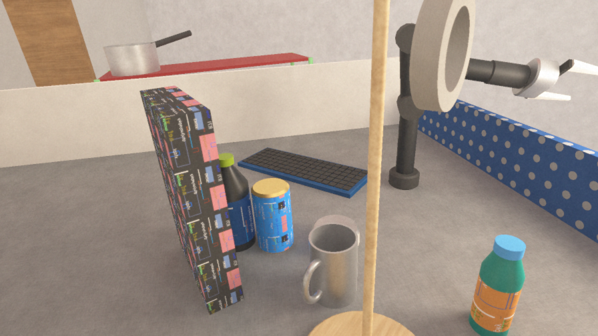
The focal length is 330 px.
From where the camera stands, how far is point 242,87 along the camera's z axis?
41.10 inches

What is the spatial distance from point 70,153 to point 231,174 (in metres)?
0.799

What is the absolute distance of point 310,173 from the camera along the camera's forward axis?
0.826m

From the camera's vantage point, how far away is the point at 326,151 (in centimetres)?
99.5

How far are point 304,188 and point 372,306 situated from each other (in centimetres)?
47.6

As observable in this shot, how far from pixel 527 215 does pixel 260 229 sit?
520 millimetres

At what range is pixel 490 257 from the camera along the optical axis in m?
0.383

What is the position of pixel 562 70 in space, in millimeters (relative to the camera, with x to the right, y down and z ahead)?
(473, -176, 584)

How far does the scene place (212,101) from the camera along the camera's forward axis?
1.046 metres

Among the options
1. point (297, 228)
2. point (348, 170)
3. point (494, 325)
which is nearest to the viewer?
point (494, 325)

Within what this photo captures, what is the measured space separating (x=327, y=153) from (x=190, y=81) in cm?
48.0

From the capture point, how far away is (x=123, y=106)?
3.314 ft

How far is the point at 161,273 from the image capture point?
55.1 cm

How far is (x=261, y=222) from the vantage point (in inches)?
21.76

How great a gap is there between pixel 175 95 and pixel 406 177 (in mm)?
521

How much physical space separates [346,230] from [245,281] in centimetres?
18.6

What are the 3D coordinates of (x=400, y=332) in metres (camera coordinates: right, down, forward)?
(0.128, 0.207, 0.410)

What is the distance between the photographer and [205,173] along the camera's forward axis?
1.272 feet

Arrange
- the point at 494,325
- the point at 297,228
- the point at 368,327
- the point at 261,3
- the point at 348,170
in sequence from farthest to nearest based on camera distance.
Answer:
the point at 261,3
the point at 348,170
the point at 297,228
the point at 494,325
the point at 368,327

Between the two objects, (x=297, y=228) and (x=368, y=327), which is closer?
(x=368, y=327)

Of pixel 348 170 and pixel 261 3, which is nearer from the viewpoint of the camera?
pixel 348 170

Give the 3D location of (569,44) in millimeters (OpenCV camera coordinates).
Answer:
(1581, -723, 1900)
